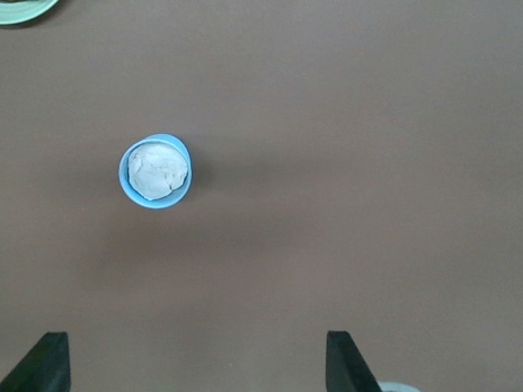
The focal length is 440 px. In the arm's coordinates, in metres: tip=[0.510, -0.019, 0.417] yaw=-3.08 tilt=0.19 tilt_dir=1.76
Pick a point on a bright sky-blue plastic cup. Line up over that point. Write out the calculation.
Bright sky-blue plastic cup: at (159, 137)
Going straight down, the gripper lands at: (210, 134)
Gap right in the image ≈ -0.058 m
Gap up in the image ≈ 0.010 m
Image right, in the arm's axes = (cos(yaw), sin(yaw)) = (cos(-3.08), sin(-3.08)) = (-0.998, -0.062)
Image up, in the arm's axes = (-sin(yaw), cos(yaw)) = (0.062, -0.998)
Move = gap right * image right + gap up * image up = -0.058 * (-0.998, -0.062) + 0.010 * (0.062, -0.998) = (0.059, -0.006) m
Target = tip + move = (0.510, -0.019) + (0.059, -0.006) = (0.569, -0.025) m
Distance to move = sqrt(0.059^2 + (-0.006)^2) = 0.059 m
Lined up before the move (within 0.02 m)? 0.059 >= 0.02, so no
